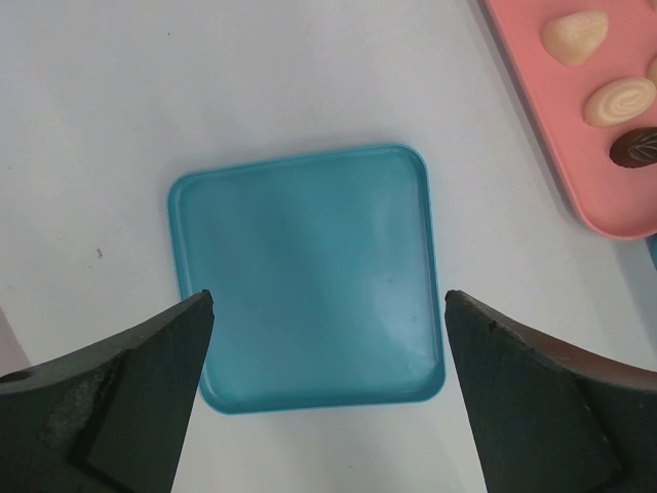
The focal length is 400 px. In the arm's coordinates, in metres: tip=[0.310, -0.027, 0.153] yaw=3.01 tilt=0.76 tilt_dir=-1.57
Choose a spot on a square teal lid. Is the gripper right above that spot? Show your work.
Square teal lid: pixel (309, 249)
Where the gripper would land: (354, 248)
Offset right in the picture ≈ -0.033 m
Offset up in the picture ≈ 0.000 m
Picture right, in the arm's axes = (cos(yaw), sin(yaw)) = (cos(3.01), sin(3.01)) = (-0.991, 0.131)
Picture up, in the arm's axes = (-sin(yaw), cos(yaw)) = (-0.131, -0.991)
Move = offset right × picture right + offset up × picture up = -0.033 × (-0.991, 0.131) + 0.000 × (-0.131, -0.991) = (0.033, -0.004) m
Target = tip + move = (0.310, -0.027) + (0.033, -0.004) = (0.343, -0.031) m
Distance to move = √(0.033² + (-0.004)²) = 0.033 m
Lined up (within 0.02 m)? 0.033 ≥ 0.02, so no
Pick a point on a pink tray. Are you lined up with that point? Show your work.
Pink tray: pixel (614, 197)
Where the gripper would land: (354, 248)
Offset right in the picture ≈ 0.175 m
Offset up in the picture ≈ 0.035 m
Picture right, in the arm's axes = (cos(yaw), sin(yaw)) = (cos(3.01), sin(3.01)) = (-0.991, 0.131)
Picture up, in the arm's axes = (-sin(yaw), cos(yaw)) = (-0.131, -0.991)
Move = offset right × picture right + offset up × picture up = 0.175 × (-0.991, 0.131) + 0.035 × (-0.131, -0.991) = (-0.178, -0.012) m
Target = tip + move = (0.310, -0.027) + (-0.178, -0.012) = (0.132, -0.039) m
Distance to move = √((-0.178)² + (-0.012)²) = 0.178 m
Lined up (within 0.02 m)? 0.178 ≥ 0.02, so no
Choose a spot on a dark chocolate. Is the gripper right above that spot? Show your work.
Dark chocolate: pixel (632, 149)
Where the gripper would land: (354, 248)
Offset right in the picture ≈ 0.177 m
Offset up in the picture ≈ 0.066 m
Picture right, in the arm's axes = (cos(yaw), sin(yaw)) = (cos(3.01), sin(3.01)) = (-0.991, 0.131)
Picture up, in the arm's axes = (-sin(yaw), cos(yaw)) = (-0.131, -0.991)
Move = offset right × picture right + offset up × picture up = 0.177 × (-0.991, 0.131) + 0.066 × (-0.131, -0.991) = (-0.184, -0.042) m
Target = tip + move = (0.310, -0.027) + (-0.184, -0.042) = (0.126, -0.069) m
Distance to move = √((-0.184)² + (-0.042)²) = 0.189 m
Lined up (within 0.02 m)? 0.189 ≥ 0.02, so no
